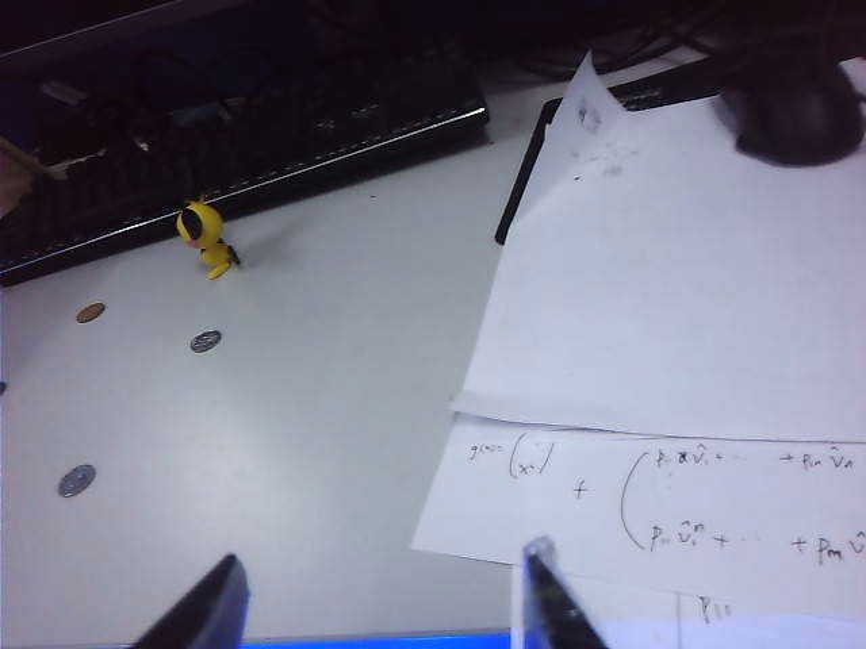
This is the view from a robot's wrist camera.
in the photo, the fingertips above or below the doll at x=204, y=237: below
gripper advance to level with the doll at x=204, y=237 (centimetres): 31.8
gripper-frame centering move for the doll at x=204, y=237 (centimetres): left by 15.6 and down by 8.6
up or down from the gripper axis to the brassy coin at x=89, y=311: down
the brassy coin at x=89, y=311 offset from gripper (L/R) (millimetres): left by 250
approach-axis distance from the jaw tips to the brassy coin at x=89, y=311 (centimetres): 31.5
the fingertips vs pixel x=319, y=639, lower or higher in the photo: higher
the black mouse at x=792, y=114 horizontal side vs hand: right
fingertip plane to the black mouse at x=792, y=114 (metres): 0.305
